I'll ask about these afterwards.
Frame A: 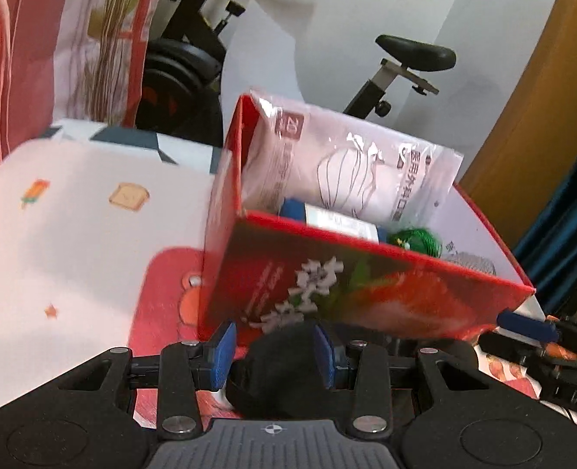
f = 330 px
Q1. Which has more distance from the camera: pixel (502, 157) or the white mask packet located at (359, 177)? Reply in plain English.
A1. Pixel (502, 157), it's more distant.

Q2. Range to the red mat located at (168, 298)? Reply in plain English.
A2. It's 9.9 inches away.

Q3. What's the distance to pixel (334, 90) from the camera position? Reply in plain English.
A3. Maybe 43.1 inches.

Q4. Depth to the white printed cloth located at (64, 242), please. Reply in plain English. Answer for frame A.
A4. 9.7 inches from the camera.

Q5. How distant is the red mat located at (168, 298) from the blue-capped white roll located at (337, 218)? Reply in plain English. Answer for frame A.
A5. About 7.4 inches apart.

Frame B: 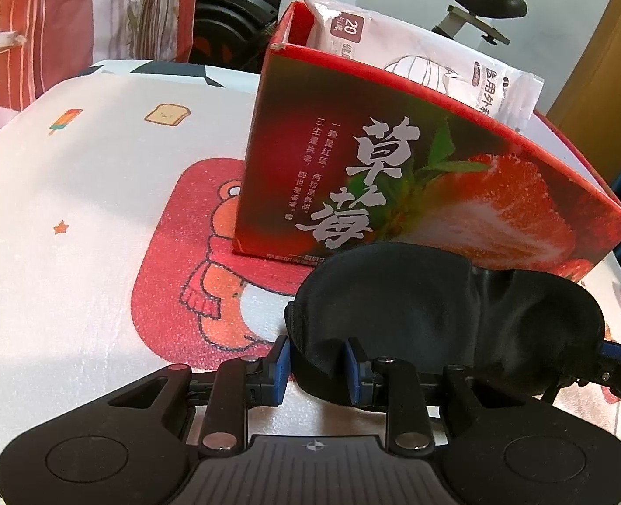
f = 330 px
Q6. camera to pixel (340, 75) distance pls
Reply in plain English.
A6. Approximately 4.5 inches.

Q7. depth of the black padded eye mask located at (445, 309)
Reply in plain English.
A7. 5.9 inches or so.

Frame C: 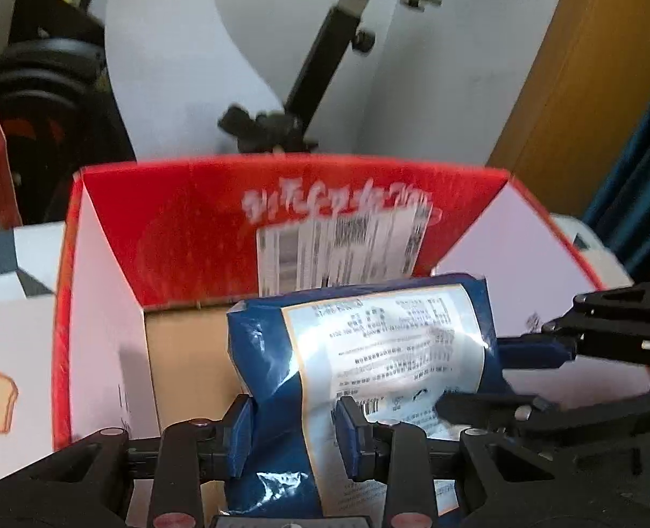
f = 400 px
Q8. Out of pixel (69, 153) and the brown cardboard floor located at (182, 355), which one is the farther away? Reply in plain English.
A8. Pixel (69, 153).

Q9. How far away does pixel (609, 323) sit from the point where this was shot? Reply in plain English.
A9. Depth: 6.0 inches.

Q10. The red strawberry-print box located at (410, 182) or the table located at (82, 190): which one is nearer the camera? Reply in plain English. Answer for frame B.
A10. Closer: the red strawberry-print box

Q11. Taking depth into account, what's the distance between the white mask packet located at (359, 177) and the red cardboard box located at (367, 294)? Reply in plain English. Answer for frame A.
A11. That's roughly 7.3 inches.

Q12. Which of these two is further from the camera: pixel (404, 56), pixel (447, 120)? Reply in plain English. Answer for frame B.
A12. Pixel (404, 56) is farther.

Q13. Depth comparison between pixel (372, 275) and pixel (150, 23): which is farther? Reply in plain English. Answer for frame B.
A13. My answer is pixel (150, 23).

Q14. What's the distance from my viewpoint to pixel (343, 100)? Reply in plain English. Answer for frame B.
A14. It's 4.9 inches away.

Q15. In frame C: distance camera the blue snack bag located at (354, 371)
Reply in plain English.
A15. 5.8 inches, roughly.

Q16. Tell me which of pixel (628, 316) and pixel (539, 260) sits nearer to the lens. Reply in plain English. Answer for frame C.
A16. pixel (628, 316)

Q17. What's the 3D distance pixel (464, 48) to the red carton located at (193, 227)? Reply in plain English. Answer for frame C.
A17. My estimate is 29.5 inches.

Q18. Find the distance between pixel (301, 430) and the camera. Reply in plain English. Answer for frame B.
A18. Roughly 5.5 inches from the viewpoint.

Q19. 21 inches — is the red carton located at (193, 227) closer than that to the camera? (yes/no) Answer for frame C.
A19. yes

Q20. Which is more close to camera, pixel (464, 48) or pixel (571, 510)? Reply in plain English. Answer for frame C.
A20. Pixel (571, 510) is nearer.

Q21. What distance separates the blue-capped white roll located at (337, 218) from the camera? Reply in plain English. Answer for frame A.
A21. Maybe 13.3 inches.

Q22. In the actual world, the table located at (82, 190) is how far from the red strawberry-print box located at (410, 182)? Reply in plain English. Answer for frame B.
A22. The distance is about 8.7 inches.

